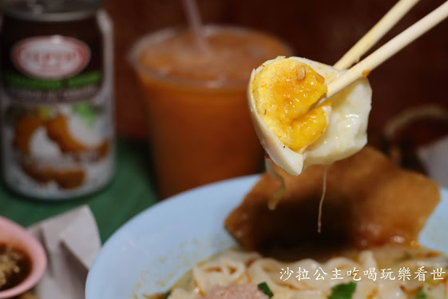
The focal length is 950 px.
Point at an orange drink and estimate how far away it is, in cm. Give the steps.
Pixel: (202, 103)
Edge pixels: (194, 186), (208, 26)
Size in pixels = sqrt((208 - 194)**2 + (186 - 26)**2) = 161 px
Actual size ~ 8.5 cm
Depth = focal length * actual size / size in pixels = 950 * 8.5 / 161 = 50.2 cm
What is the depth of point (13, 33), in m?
0.463
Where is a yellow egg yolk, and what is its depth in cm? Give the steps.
Pixel: (291, 101)
Edge pixels: (275, 61), (307, 145)
Size in pixels = sqrt((307 - 275)**2 + (145 - 61)**2) = 90 px
Actual size ~ 3.4 cm
Depth = focal length * actual size / size in pixels = 950 * 3.4 / 90 = 35.9 cm
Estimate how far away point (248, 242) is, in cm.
43.7
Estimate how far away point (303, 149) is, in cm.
36.5
